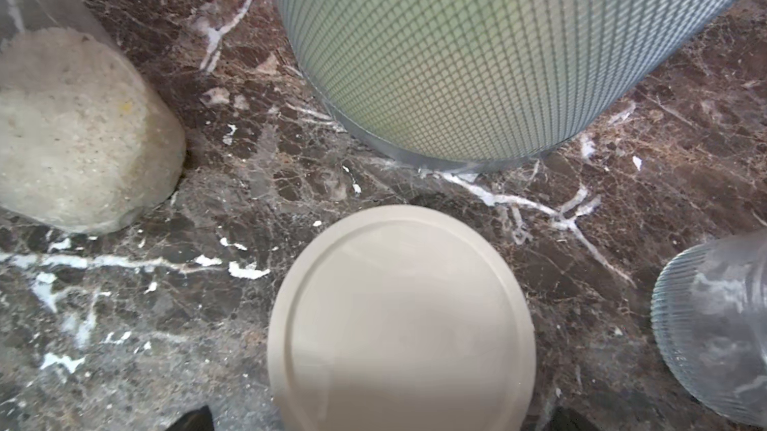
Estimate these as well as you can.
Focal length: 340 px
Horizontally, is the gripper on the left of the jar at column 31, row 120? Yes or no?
no
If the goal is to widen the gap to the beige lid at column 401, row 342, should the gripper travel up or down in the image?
down
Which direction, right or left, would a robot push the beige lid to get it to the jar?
left
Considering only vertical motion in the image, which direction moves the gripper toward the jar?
up
